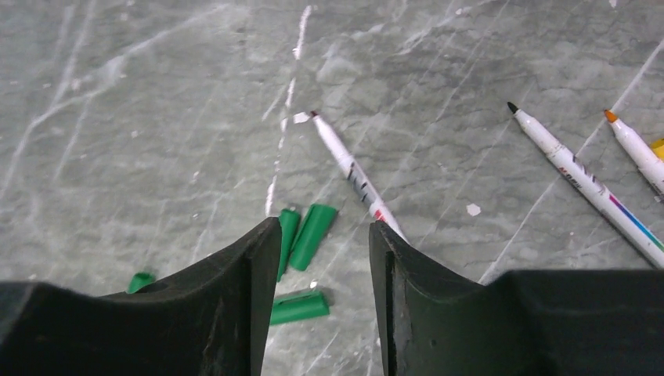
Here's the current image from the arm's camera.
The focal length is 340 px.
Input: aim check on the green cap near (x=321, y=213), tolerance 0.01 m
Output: No
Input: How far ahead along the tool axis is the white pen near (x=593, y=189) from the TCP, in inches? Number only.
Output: 1.2
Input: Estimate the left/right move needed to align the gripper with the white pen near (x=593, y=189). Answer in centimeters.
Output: 14.0 right
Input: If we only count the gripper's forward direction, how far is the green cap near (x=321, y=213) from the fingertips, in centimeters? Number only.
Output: 3.1
